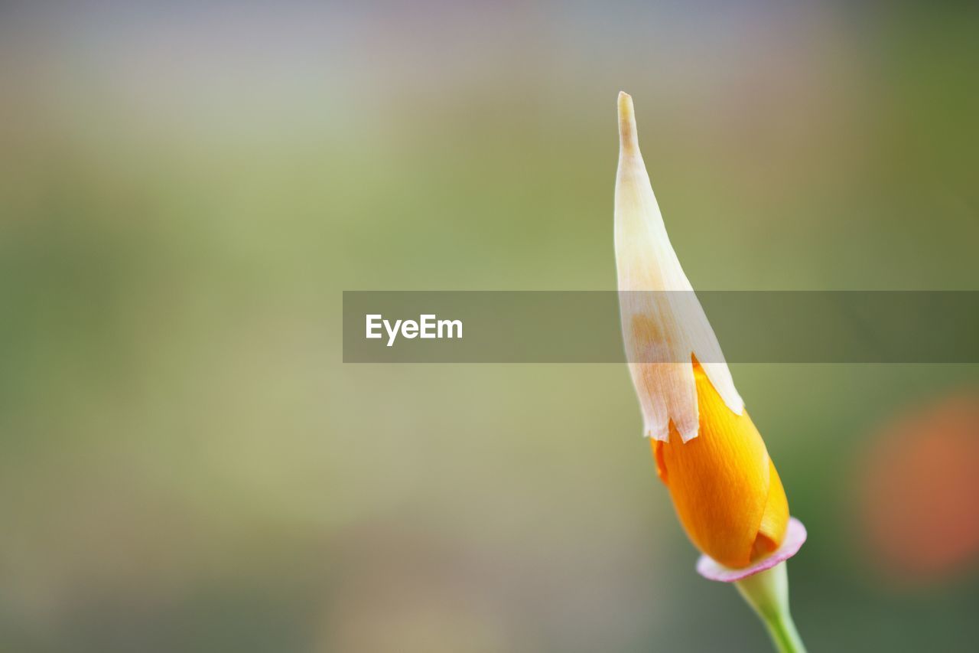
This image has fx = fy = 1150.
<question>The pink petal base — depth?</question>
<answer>About 89 millimeters</answer>
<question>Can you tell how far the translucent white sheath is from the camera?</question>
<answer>About 81 millimeters</answer>
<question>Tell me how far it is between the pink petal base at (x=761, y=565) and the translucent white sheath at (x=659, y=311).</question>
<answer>About 23 millimeters</answer>
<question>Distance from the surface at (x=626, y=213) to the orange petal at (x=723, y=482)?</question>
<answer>About 21 millimeters</answer>
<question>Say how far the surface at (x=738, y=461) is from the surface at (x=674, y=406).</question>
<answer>About 6 millimeters</answer>
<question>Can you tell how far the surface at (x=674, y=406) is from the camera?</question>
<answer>About 84 millimeters</answer>
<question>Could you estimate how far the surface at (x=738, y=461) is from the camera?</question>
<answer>About 85 millimeters</answer>
